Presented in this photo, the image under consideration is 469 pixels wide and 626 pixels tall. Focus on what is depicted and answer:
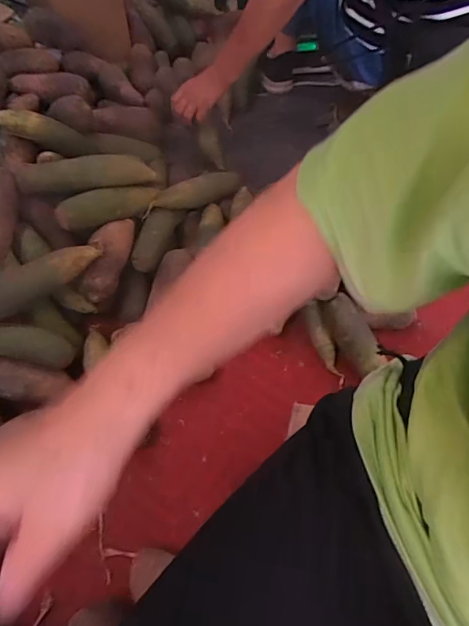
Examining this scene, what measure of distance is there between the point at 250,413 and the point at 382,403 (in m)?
0.375

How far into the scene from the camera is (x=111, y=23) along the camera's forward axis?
3.704ft

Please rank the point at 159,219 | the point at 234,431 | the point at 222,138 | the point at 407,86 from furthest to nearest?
1. the point at 222,138
2. the point at 159,219
3. the point at 234,431
4. the point at 407,86

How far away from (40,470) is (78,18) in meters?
1.228

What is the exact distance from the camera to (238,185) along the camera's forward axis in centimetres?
83.6

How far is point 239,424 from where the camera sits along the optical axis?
2.242 feet

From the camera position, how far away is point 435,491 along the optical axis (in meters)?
0.247

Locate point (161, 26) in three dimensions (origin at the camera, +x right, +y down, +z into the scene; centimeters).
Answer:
(-20.9, -82.2, 122.3)

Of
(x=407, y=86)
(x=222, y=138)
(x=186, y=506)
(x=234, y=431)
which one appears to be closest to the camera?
(x=407, y=86)

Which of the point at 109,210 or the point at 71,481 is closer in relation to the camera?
the point at 71,481

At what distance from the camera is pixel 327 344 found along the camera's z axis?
0.733 m

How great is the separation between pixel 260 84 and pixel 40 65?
567 mm

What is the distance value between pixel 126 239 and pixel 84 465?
0.551 m

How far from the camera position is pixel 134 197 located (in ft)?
2.425

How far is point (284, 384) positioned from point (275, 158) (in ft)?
2.117

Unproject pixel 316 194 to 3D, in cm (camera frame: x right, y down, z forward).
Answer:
(4.7, -6.8, 24.4)

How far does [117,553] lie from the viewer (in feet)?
1.892

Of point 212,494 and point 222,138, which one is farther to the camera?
point 222,138

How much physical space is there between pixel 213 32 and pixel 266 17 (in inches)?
22.16

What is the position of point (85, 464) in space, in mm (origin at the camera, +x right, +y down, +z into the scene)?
(-76, 77, 217)

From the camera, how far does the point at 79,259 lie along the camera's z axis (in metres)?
0.654

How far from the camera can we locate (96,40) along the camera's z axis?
3.771ft

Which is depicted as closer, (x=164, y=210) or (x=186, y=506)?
(x=186, y=506)
